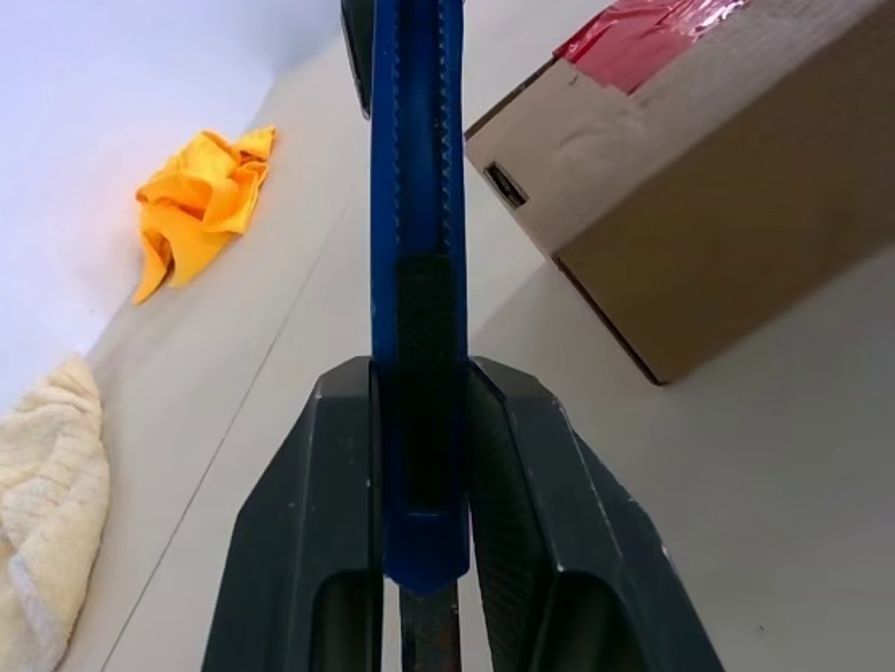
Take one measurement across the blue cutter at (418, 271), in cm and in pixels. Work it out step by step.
Actual span ~ 1.4 cm
Edges: (370, 271), (465, 271)
Span in the image = 465 - 370 = 95 px
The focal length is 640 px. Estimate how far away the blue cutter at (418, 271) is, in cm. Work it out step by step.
Distance from the camera = focal length * actual span / span in the image = 640 * 1.4 / 95 = 9.4 cm
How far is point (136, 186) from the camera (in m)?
0.680
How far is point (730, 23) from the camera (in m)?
0.158
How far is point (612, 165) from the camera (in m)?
0.156
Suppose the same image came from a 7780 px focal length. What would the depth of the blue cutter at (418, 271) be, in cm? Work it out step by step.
Distance from the camera = focal length * actual span / span in the image = 7780 * 1.4 / 95 = 114.7 cm
